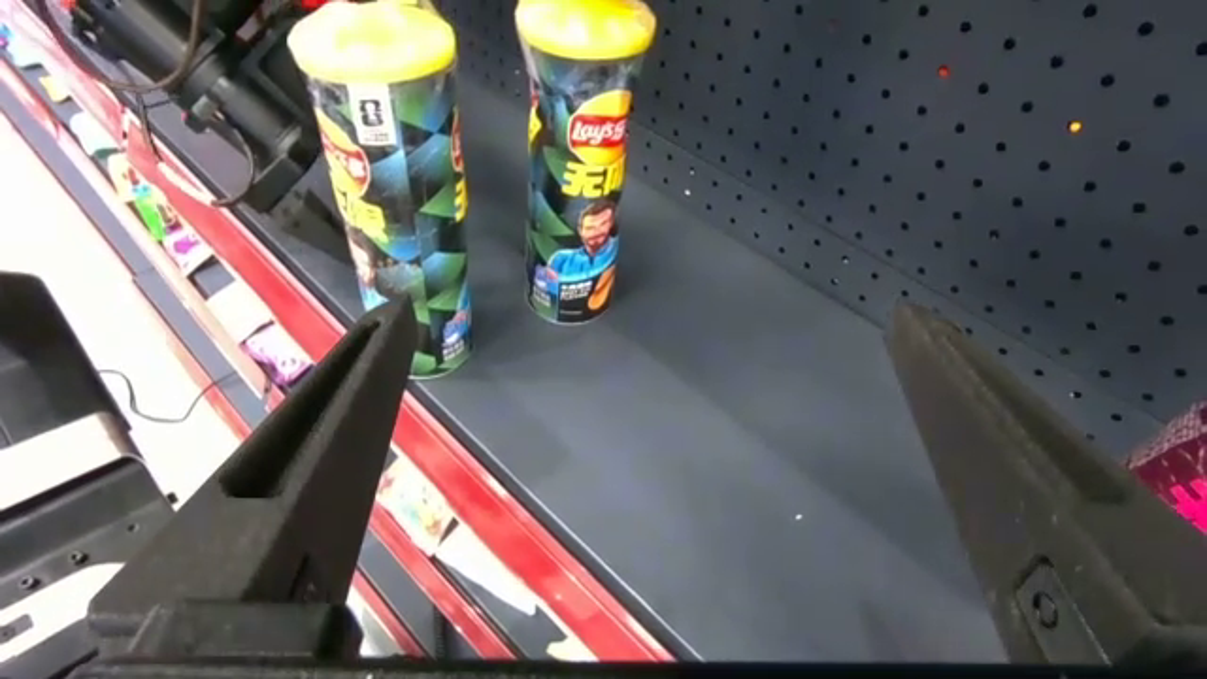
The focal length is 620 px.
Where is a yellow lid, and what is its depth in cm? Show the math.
Location: (579, 29)
Endpoints: (519, 30), (655, 30)
Apparent size = 655 − 519 = 136 px
Physical size ≈ 6.6 cm
Distance = focal length × physical size ÷ apparent size = 620 × 6.6 ÷ 136 = 30.1 cm
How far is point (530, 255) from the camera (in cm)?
42.3
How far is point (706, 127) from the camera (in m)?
0.501
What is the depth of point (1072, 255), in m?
0.368
